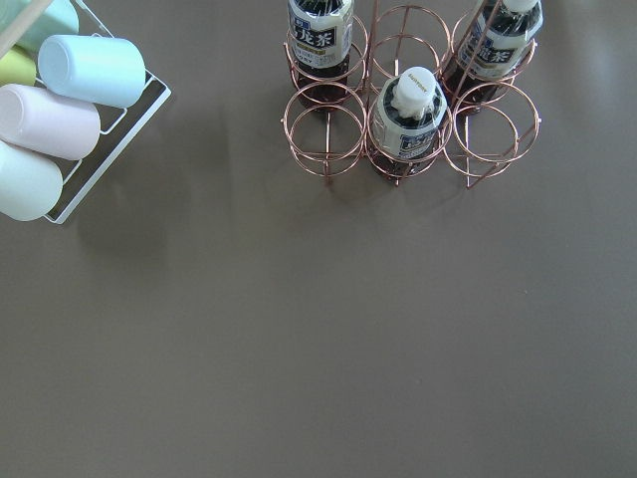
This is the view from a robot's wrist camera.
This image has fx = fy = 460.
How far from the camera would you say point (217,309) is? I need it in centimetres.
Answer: 57.0 cm
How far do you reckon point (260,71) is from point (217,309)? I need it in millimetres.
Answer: 312 mm
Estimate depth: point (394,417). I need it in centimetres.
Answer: 54.7 cm
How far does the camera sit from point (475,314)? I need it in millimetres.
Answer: 559 mm
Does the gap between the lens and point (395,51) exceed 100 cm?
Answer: no
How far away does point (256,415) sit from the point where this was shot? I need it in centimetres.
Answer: 55.3 cm
